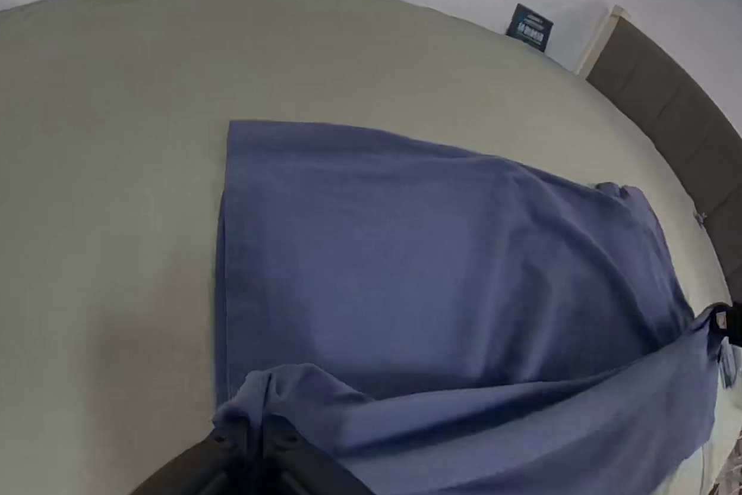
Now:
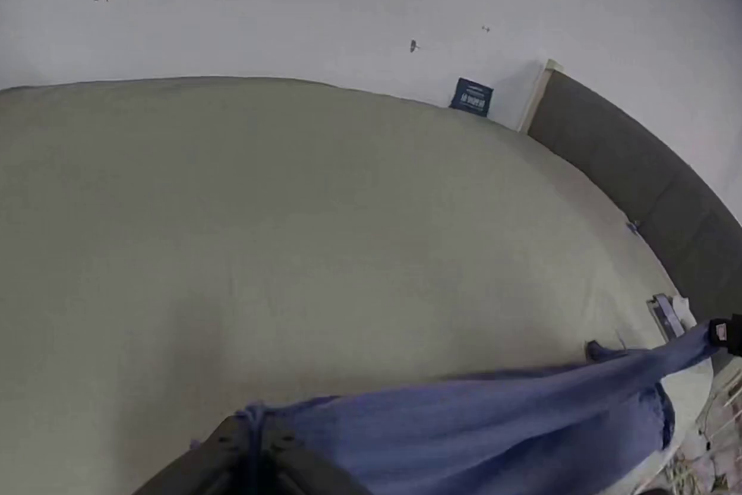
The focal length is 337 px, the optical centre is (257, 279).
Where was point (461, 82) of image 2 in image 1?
[519, 9]
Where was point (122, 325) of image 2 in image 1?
[22, 420]
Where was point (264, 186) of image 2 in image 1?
[281, 118]
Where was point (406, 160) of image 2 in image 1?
[479, 93]
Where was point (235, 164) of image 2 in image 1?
[234, 82]
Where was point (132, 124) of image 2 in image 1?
[92, 37]
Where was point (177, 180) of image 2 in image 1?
[136, 112]
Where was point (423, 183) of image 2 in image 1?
[507, 130]
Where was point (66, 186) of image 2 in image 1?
out of view
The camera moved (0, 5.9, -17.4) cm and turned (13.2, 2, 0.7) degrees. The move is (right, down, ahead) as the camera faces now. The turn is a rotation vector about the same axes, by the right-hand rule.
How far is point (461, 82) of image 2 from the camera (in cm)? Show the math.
Same point in image 1: (519, 9)
Lens distortion: too large to triangulate
Depth ≈ 93.2 cm
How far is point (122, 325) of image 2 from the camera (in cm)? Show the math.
Same point in image 1: (22, 420)
Lens distortion: too large to triangulate
Depth ≈ 28.4 cm
